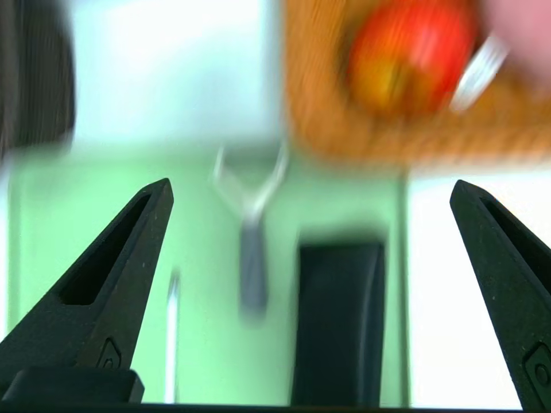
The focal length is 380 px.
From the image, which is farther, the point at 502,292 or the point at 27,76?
the point at 27,76

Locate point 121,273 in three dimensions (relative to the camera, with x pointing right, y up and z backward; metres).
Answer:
(-0.036, -0.016, -0.087)

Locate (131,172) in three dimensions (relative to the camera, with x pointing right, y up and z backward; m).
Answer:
(-0.140, 0.033, -0.366)

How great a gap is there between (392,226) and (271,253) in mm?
108

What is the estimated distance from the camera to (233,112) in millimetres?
348

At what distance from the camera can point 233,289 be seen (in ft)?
1.107

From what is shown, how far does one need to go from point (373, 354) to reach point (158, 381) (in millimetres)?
197

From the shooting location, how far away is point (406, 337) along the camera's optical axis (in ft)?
1.009

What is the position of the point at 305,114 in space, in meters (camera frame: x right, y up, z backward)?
(0.019, 0.059, -0.242)

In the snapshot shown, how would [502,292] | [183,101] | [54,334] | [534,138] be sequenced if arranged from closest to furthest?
[54,334] < [502,292] < [534,138] < [183,101]

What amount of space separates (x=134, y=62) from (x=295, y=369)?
0.326m

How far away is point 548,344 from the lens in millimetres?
77

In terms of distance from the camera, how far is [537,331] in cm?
8.1

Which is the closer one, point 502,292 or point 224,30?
point 502,292

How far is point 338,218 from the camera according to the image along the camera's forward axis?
0.325 meters

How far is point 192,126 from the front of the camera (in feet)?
1.163

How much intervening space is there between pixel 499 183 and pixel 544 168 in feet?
0.121

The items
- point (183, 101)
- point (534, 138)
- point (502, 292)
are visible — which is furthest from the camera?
point (183, 101)

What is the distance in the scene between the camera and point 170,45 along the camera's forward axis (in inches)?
14.52

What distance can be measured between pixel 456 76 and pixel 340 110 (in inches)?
3.34

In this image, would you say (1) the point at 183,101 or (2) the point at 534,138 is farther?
(1) the point at 183,101

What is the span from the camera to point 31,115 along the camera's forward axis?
0.307 meters

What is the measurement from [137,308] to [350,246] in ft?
0.703
